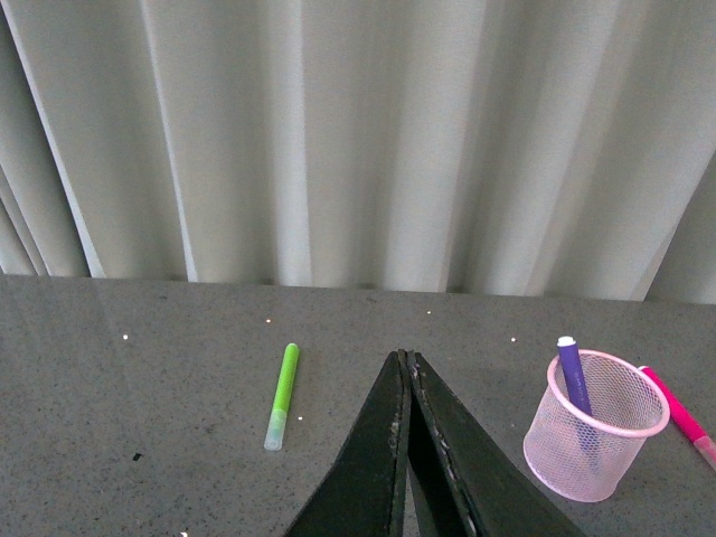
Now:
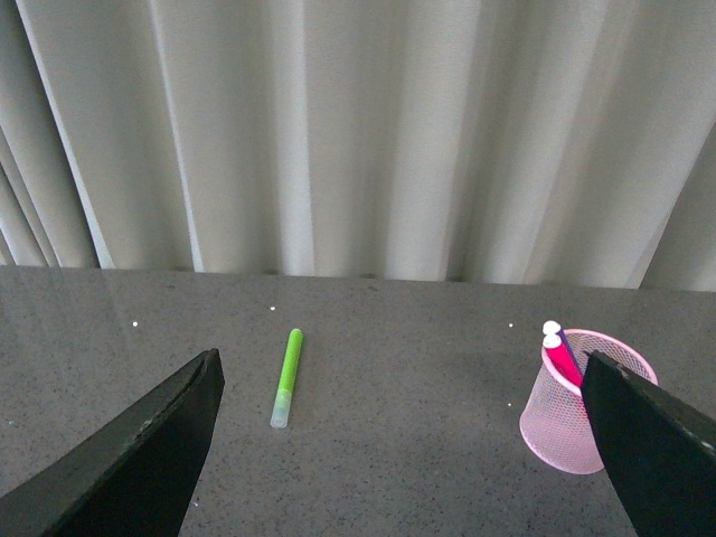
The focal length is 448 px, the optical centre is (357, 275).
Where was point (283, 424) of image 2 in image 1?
[278, 446]
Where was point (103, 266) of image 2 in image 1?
[93, 275]
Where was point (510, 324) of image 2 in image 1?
[513, 339]
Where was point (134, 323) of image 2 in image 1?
[125, 336]
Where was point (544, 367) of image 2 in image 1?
[549, 388]
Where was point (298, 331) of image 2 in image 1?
[294, 346]
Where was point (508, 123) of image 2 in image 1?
[512, 131]
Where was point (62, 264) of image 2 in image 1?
[51, 273]
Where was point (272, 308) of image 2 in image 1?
[268, 320]
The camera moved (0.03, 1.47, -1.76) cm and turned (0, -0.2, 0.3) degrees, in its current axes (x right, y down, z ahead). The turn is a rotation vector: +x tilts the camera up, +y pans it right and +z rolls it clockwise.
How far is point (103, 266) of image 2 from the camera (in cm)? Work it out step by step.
Same point in image 1: (93, 275)
Lens distortion: small
Corrected for the turn = (93, 275) rotated by (0, 0.2, -0.3) degrees = (95, 276)
Shift in y = 276 - 266 = 10 px
Pixels from centre = 276 - 275 = 1 px
Depth = (focal length * move down - pixels from centre * move ahead) / shift = (448 * 1.47 - 1 * (-1.76)) / 10 = (658.56 - (-1.76)) / 10 = 660.32 / 10 = 66.0 cm
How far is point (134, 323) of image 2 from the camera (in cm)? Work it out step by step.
Same point in image 1: (125, 336)
Lens distortion: small
Corrected for the turn = (125, 336) rotated by (0, 0.2, -0.3) degrees = (127, 337)
Shift in y = 337 - 323 = 14 px
Pixels from centre = 337 - 275 = 62 px
Depth = (focal length * move down - pixels from centre * move ahead) / shift = (448 * 1.47 - 62 * (-1.76)) / 14 = (658.56 - (-109.12)) / 14 = 767.68 / 14 = 54.8 cm
